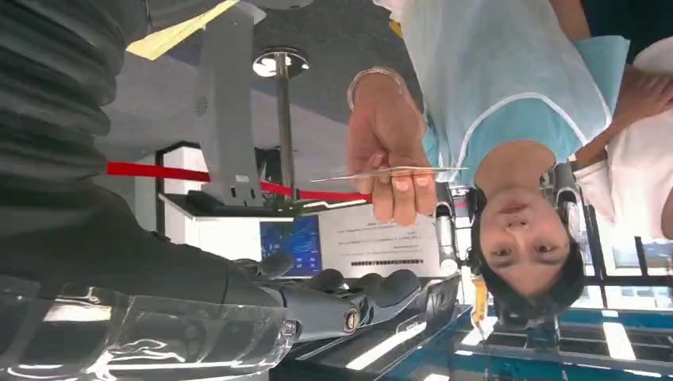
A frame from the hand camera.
(1) what is distance of point x=510, y=121 to the camera
(in millimetres) Roughly is fine. Return JSON.
Solution: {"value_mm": 661}
(2) Can you tell how far point x=506, y=133 is from the camera? (in millimetres) Roughly is fine. Return JSON.
Solution: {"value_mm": 666}
(3) Between point x=506, y=133 and point x=642, y=167, what's the distance? (in millimetres) Roughly is fine. Return JSON.
Solution: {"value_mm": 519}
